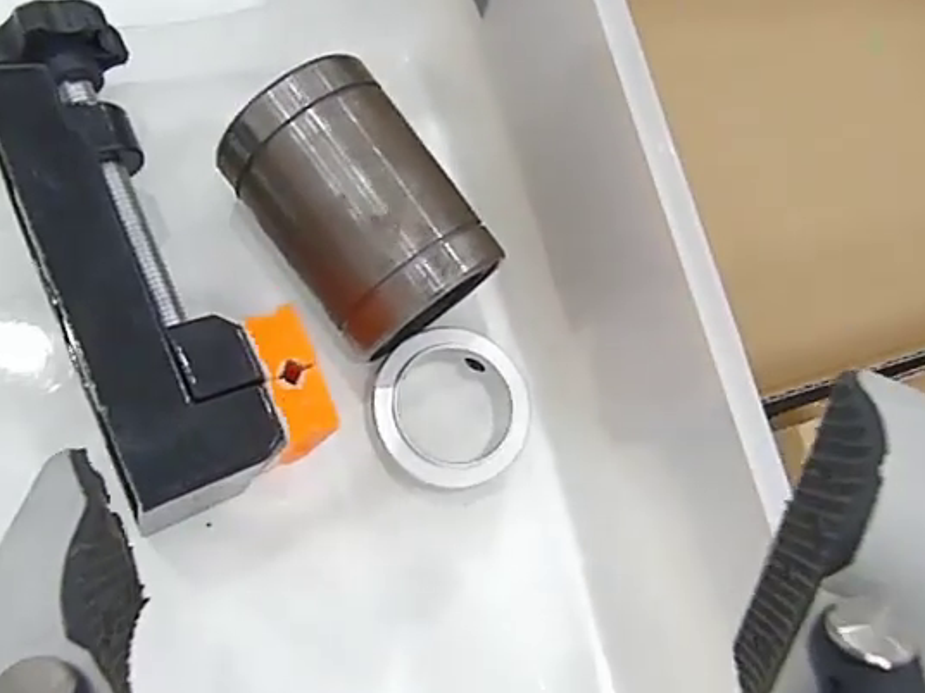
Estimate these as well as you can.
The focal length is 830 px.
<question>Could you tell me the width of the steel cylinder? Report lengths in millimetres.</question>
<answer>50 mm</answer>
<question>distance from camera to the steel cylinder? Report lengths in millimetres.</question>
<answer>219 mm</answer>
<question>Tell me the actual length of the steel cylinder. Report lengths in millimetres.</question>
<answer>74 mm</answer>
